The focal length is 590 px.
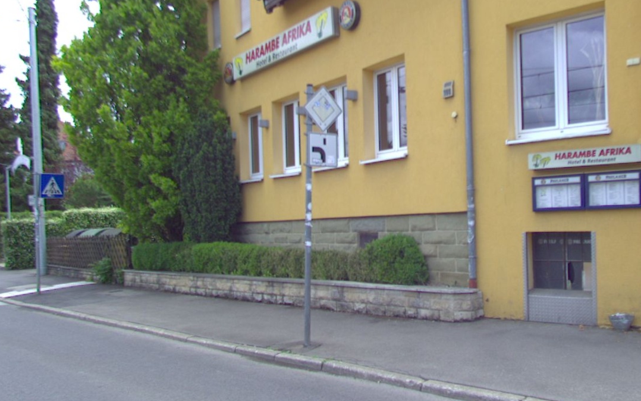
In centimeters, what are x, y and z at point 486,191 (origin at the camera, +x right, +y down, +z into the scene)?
(234, -12, 824)

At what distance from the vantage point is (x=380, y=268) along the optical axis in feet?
30.7

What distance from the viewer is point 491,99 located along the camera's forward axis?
8.23 m

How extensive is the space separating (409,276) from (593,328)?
2.78m

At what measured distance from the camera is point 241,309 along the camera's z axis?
10.8m

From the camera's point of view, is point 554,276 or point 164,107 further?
point 164,107

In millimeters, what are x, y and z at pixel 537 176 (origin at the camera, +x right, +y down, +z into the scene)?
(2890, -305, 7705)

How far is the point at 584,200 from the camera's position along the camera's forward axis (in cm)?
732

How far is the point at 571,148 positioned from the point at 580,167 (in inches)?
10.8

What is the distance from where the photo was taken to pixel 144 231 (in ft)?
48.5

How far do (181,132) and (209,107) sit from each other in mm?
1085

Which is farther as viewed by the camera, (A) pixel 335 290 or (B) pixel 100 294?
(B) pixel 100 294

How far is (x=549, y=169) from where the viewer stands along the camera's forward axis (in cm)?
764

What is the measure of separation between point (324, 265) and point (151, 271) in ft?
19.5

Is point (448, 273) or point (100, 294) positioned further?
point (100, 294)

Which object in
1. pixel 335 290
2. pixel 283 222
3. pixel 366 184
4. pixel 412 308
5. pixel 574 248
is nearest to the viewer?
pixel 574 248

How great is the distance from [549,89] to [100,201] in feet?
85.9

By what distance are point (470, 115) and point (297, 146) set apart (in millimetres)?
5119

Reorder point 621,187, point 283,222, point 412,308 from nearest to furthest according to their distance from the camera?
point 621,187 → point 412,308 → point 283,222

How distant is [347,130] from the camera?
10.7m

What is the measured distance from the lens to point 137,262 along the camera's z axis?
49.3ft

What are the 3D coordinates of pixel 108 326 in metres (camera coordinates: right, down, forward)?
(-3.56, 2.08, 10.25)

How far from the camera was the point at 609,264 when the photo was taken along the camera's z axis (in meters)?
7.12
